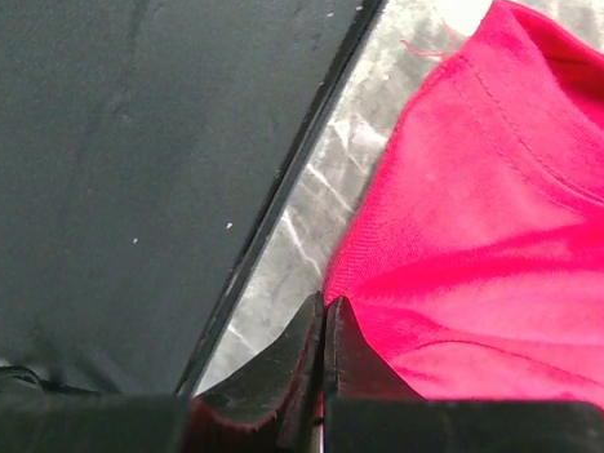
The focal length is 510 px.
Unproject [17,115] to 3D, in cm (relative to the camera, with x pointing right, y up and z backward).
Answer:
(-9.9, 3.9, -18.7)

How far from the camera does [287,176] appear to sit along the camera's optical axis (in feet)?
0.639

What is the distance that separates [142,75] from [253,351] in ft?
0.380

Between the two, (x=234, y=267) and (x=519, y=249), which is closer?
(x=519, y=249)

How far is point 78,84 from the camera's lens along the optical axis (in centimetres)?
18.4

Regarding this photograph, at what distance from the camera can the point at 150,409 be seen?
0.112 ft

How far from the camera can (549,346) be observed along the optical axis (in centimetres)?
19.7

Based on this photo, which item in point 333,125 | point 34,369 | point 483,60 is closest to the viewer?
point 483,60

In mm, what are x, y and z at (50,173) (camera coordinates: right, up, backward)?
(-91, 19, -193)

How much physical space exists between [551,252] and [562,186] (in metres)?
0.025

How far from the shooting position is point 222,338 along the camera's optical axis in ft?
0.703

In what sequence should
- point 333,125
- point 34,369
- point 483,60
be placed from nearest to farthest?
point 483,60 < point 333,125 < point 34,369

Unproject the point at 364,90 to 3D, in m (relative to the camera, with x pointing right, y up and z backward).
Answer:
(0.023, 0.050, -0.186)

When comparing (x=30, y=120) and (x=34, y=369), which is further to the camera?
(x=34, y=369)

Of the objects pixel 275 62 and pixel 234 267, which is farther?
pixel 234 267

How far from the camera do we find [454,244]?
7.27 inches

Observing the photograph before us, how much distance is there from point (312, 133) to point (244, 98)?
27 millimetres

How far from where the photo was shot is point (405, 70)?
184 mm

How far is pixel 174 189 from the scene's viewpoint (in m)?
0.195

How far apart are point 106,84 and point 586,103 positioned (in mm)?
171

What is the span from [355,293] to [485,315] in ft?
0.168

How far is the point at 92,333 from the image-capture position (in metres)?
0.211

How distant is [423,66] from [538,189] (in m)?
0.061
